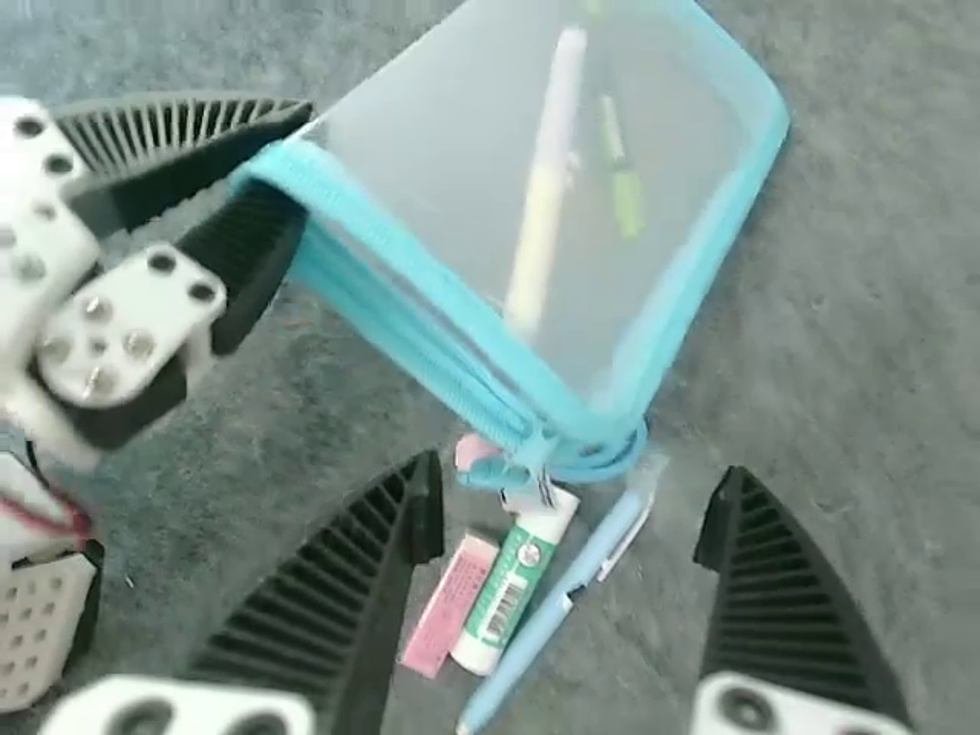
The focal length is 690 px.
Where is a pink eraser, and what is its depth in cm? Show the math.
Location: (440, 605)
Endpoints: (417, 671), (483, 538)
Apparent size = sqrt((483 - 417)**2 + (671 - 538)**2) = 148 px
Physical size ~ 5.9 cm
Distance = focal length * physical size / apparent size = 690 * 5.9 / 148 = 27.5 cm
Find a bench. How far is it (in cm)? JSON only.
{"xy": [858, 307], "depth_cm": 31.3}
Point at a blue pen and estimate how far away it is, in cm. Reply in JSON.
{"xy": [570, 588], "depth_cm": 29.3}
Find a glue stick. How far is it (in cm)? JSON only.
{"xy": [513, 588], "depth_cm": 27.9}
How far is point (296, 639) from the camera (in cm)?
8.7
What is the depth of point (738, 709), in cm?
7.5
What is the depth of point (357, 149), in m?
0.21
